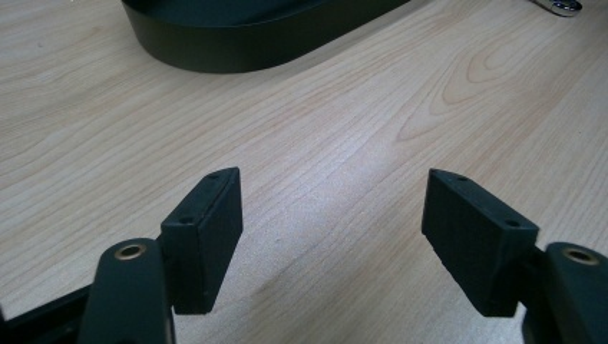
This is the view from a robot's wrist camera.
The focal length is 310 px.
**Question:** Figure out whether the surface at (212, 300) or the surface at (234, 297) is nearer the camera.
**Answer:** surface at (212, 300)

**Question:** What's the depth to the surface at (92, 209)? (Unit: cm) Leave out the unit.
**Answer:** 14.0

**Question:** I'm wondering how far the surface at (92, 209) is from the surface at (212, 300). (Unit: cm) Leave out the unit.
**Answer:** 9.9

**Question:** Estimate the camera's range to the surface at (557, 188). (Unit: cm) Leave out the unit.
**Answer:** 15.0

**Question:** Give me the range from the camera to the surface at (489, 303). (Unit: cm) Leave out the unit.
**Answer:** 7.1

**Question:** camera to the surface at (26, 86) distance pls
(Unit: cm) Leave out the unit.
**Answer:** 19.0

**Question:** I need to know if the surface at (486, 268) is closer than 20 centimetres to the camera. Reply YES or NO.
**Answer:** YES

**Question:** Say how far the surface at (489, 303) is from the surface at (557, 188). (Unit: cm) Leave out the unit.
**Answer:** 11.4

